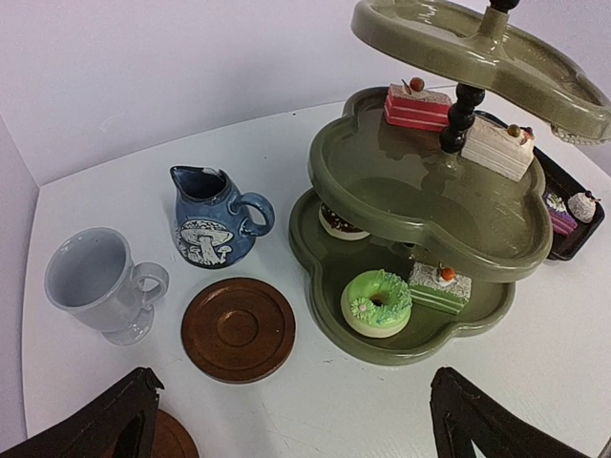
Suppose a camera move to centre the white mug is too small. Which side of centre will the white mug still be on, left or right? Answer in JSON.
=> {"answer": "left"}
If the green doughnut should be pushed toward the white mug, do the fingers go on its right or left side in the camera image? Answer in JSON.
=> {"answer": "right"}
Measuring the green doughnut's sideways offset from the gripper along the camera's right-to-left axis, is it negative or positive? Answer in JSON.
=> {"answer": "negative"}
